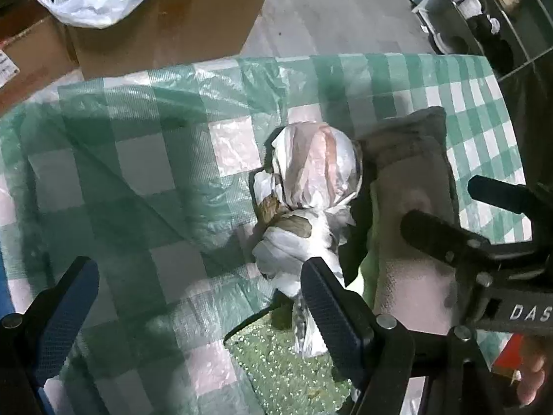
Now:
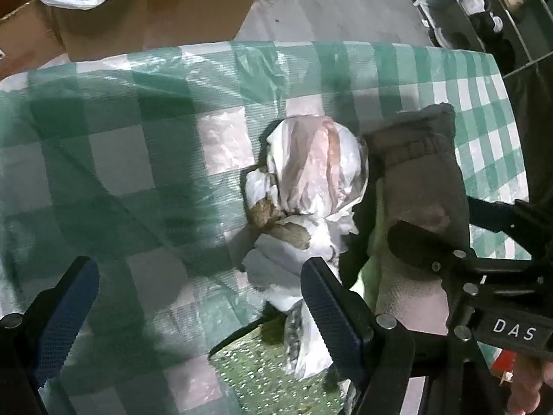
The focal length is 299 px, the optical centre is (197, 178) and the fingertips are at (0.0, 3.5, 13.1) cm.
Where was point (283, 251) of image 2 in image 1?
[288, 240]
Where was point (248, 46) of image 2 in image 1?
[253, 62]
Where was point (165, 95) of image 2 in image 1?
[181, 107]
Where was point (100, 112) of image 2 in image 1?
[125, 122]
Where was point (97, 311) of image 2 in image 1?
[121, 299]
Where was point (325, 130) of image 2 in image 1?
[322, 134]
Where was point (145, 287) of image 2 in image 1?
[166, 276]
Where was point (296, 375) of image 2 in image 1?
[304, 354]
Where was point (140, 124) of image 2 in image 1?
[160, 132]
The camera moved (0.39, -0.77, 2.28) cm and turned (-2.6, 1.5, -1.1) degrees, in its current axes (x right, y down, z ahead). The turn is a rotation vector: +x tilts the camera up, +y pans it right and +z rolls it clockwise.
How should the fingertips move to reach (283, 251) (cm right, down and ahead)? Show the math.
In image 1: (288, 240)
Lens distortion: small
With the camera's turn undone = (288, 240) rotated by (2.6, -1.5, 1.1) degrees = (278, 227)
Parallax in y = 227 - 251 = -24 px
Pixels from centre = 227 - 178 = 49 px
Depth = (focal length × move down - pixels from centre × move ahead) / parallax = (299 × (-0.77) - 49 × 2.28) / (-24) = (-230.23 - 111.72) / (-24) = -341.95 / (-24) = 14.2 cm
Right of the camera ≈ 4.3 cm
Down from the camera ≈ 3.6 cm
From the fingertips = (right, down, depth) - fingertips = (4.3, 3.6, 14.2) - (0.0, 3.5, 13.1) = (4.3, 0.1, 1.1) cm
Between the fingers? maybe
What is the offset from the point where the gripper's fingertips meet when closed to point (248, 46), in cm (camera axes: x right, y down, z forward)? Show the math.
In image 1: (253, 62)
Lens distortion: too large to triangulate
Depth ≈ 16.6 cm
Right of the camera ≈ 3.1 cm
Down from the camera ≈ -8.0 cm
From the fingertips = (right, down, depth) - fingertips = (3.1, -8.0, 16.6) - (0.0, 3.5, 13.1) = (3.1, -11.5, 3.5) cm
Between the fingers? no
